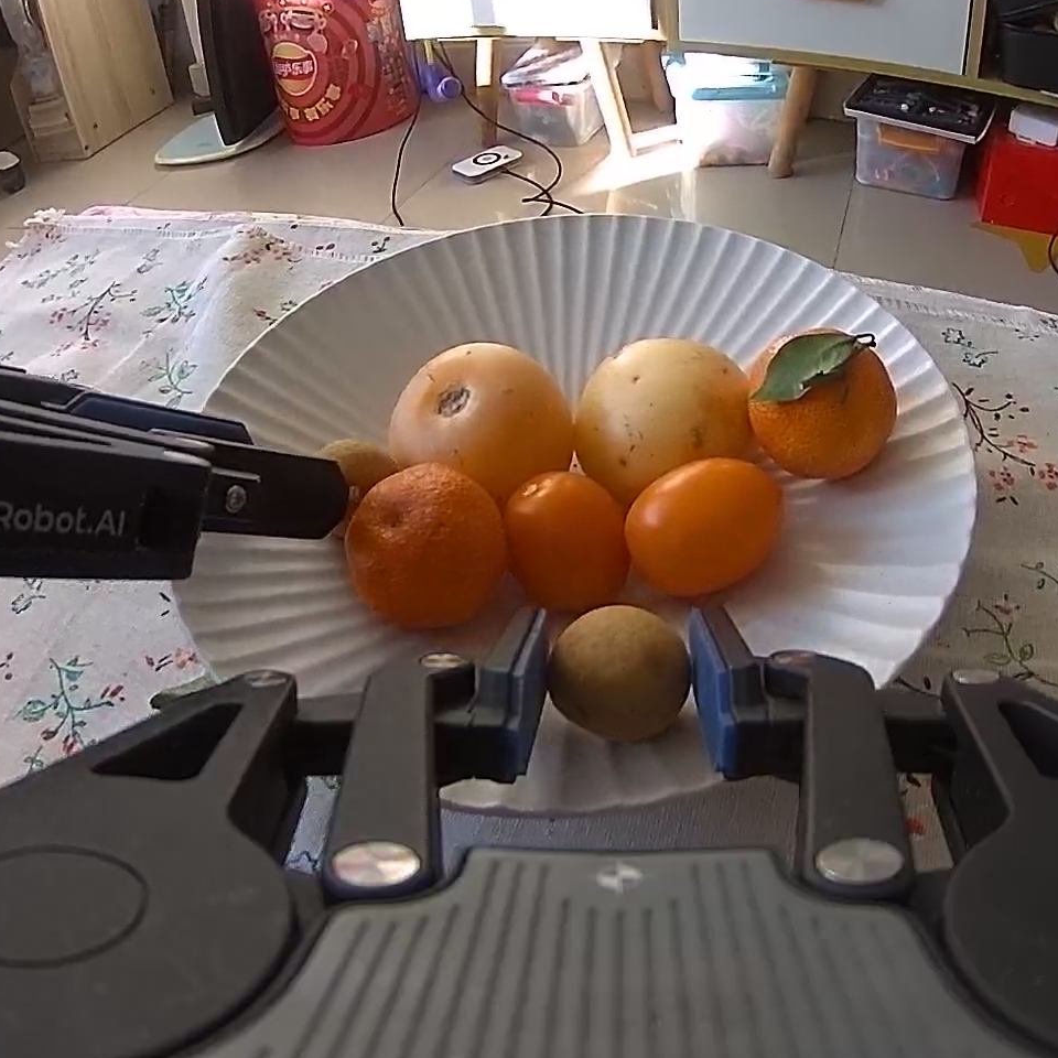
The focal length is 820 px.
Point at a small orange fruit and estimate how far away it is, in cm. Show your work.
Location: (423, 535)
Opposite edges: (384, 616), (466, 478)
Size in the image = sqrt((466 - 384)^2 + (616 - 478)^2) = 161 px
Physical size: about 3.7 cm
Distance from the camera = focal length * physical size / size in the image = 820 * 3.7 / 161 = 18.8 cm
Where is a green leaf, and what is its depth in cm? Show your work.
Location: (821, 356)
Opposite edges: (756, 390), (852, 335)
Size in the image = sqrt((852 - 756)^2 + (390 - 335)^2) = 111 px
Physical size: about 2.7 cm
Distance from the camera = focal length * physical size / size in the image = 820 * 2.7 / 111 = 19.9 cm
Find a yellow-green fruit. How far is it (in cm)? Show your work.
Location: (619, 664)
Opposite edges: (590, 732), (650, 613)
Size in the image = sqrt((650 - 590)^2 + (732 - 613)^2) = 133 px
Physical size: about 2.4 cm
Distance from the camera = focal length * physical size / size in the image = 820 * 2.4 / 133 = 14.8 cm
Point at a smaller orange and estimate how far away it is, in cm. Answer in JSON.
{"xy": [564, 525], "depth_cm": 18.8}
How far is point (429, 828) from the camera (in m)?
0.06
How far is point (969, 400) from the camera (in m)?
0.27
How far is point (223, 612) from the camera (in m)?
0.17
